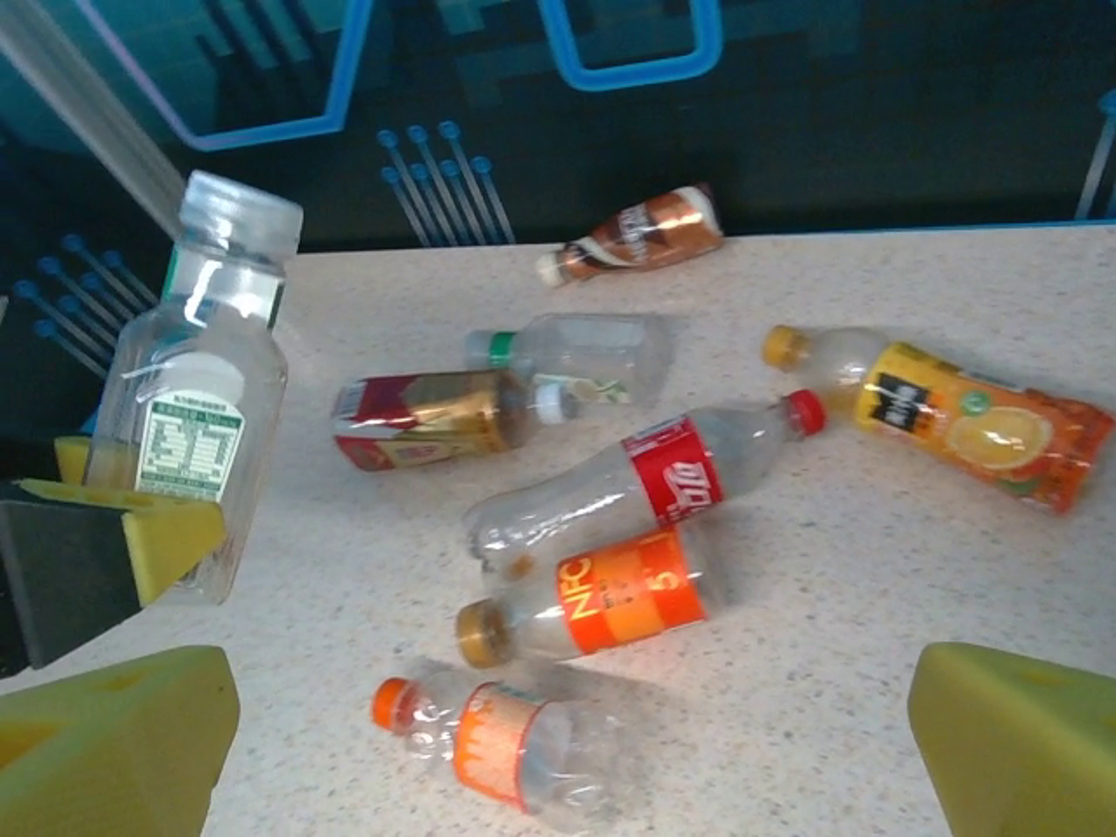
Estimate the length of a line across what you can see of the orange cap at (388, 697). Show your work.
True size: about 2.8 cm
Opposite edges: (379, 724), (396, 677)
Apparent size = sqrt((396 - 379)^2 + (724 - 677)^2) = 50 px
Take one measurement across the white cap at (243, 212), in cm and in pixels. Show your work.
True size: about 2.0 cm
Opposite edges: (233, 241), (252, 189)
Apparent size = sqrt((252 - 233)^2 + (241 - 189)^2) = 55 px
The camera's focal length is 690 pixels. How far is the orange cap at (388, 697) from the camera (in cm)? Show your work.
Distance from the camera = focal length * true size / apparent size = 690 * 2.8 / 50 = 38.6 cm
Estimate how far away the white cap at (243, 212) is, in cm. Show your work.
Distance from the camera = focal length * true size / apparent size = 690 * 2.0 / 55 = 25.1 cm
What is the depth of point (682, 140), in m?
0.577
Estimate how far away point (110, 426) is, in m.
0.251
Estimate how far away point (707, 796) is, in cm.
35.6
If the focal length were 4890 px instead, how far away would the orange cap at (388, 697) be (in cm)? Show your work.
Distance from the camera = focal length * true size / apparent size = 4890 * 2.8 / 50 = 273.8 cm
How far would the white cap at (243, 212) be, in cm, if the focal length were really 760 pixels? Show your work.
Distance from the camera = focal length * true size / apparent size = 760 * 2.0 / 55 = 27.6 cm
